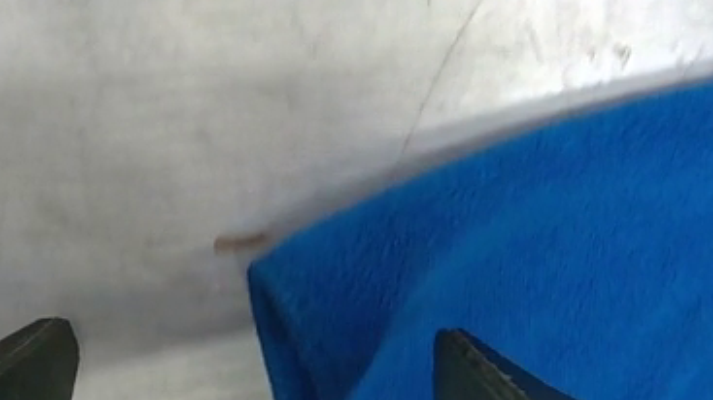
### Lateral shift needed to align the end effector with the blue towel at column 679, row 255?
Right: 104 millimetres

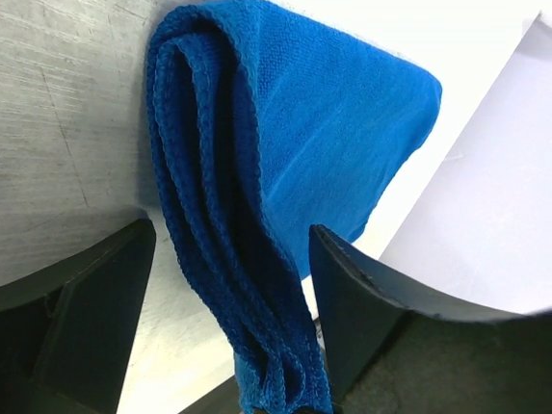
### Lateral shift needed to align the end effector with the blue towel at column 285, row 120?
Right: 22 millimetres

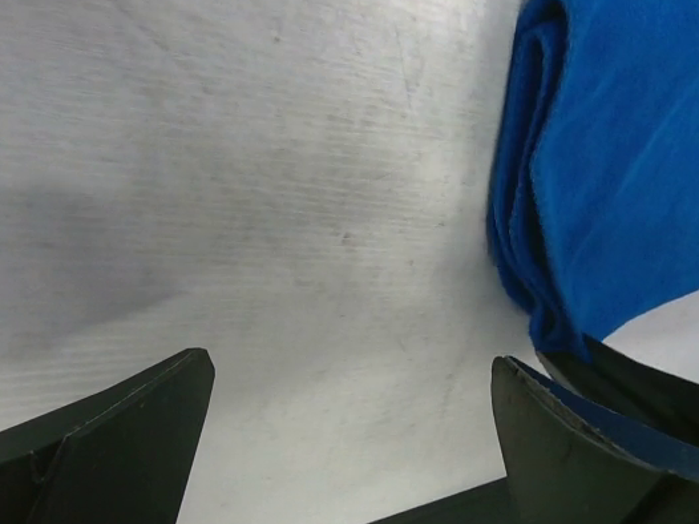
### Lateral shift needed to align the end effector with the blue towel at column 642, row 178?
Right: 138 millimetres

